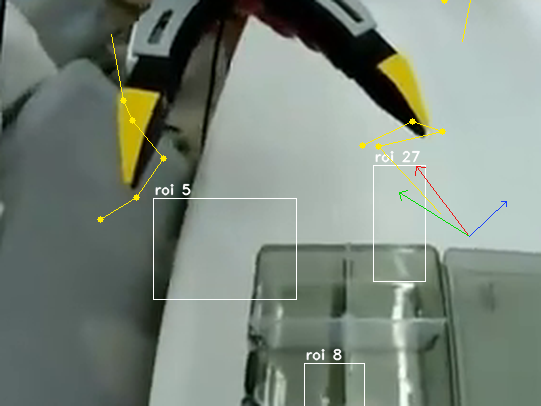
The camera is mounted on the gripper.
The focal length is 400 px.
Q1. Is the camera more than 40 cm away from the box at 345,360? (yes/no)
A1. no

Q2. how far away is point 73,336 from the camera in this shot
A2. approximately 24.2 cm

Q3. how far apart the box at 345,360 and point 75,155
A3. approximately 24.2 cm

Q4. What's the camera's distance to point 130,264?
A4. approximately 30.2 cm

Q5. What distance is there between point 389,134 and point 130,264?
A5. approximately 25.6 cm

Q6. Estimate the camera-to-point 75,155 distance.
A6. approximately 27.6 cm

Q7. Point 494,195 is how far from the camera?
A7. approximately 30.6 cm

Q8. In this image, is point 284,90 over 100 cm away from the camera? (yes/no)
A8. no

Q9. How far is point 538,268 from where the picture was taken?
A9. approximately 22.9 cm

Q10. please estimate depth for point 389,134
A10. approximately 36.7 cm

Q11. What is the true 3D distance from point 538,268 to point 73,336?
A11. approximately 32.3 cm

